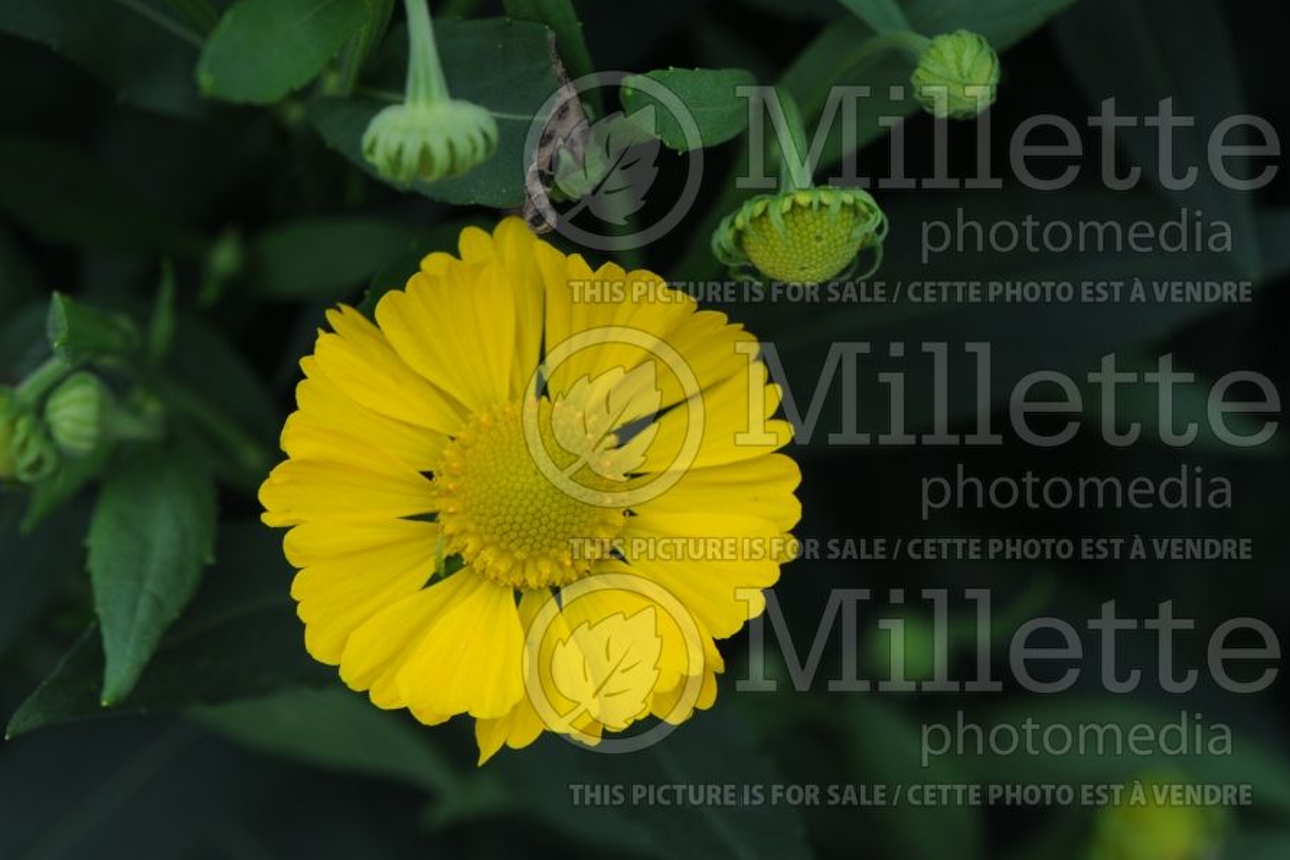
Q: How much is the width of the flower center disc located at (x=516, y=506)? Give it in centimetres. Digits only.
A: 1.8
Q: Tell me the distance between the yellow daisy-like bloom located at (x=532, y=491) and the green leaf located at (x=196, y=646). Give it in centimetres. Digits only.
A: 3.6
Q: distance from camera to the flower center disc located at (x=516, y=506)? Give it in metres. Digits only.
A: 0.234
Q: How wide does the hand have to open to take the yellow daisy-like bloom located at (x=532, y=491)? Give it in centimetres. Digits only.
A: 4.9
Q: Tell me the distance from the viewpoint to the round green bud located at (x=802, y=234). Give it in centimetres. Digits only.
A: 21.6
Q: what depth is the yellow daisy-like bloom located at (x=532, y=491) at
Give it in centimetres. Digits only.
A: 23.4
